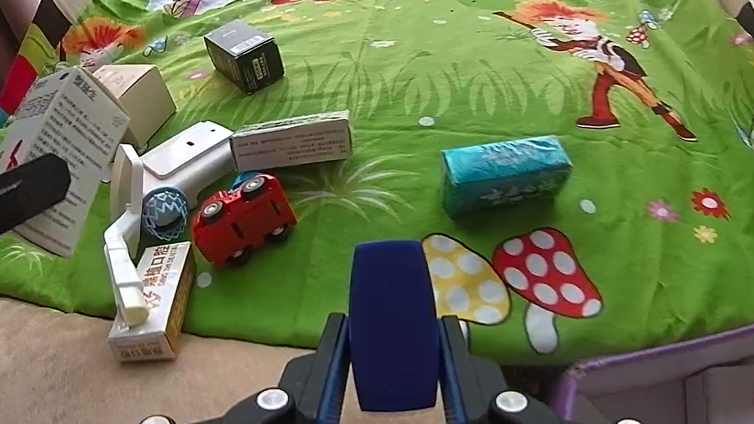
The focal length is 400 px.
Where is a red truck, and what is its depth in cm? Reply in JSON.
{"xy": [246, 217], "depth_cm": 20.0}
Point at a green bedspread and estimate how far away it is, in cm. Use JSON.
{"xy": [699, 213], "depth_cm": 21.3}
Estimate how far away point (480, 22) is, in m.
0.373
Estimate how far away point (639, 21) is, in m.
0.358
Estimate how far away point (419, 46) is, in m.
0.339
